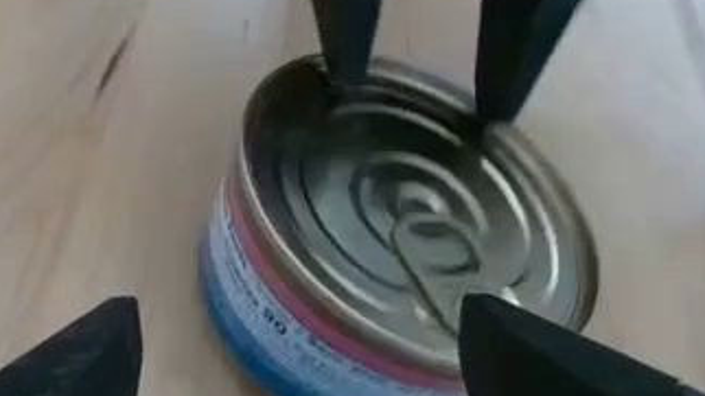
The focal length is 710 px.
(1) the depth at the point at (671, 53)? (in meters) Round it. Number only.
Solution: 0.34
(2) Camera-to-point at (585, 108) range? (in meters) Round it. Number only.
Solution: 0.29
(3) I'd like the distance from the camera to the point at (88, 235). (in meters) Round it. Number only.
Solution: 0.17
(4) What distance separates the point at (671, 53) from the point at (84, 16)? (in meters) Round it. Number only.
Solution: 0.25
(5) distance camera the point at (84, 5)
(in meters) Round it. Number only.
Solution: 0.21
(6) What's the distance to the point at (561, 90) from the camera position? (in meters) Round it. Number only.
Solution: 0.29
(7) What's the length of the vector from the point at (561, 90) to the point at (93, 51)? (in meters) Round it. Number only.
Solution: 0.18
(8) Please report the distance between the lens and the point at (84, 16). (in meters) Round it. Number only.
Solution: 0.21
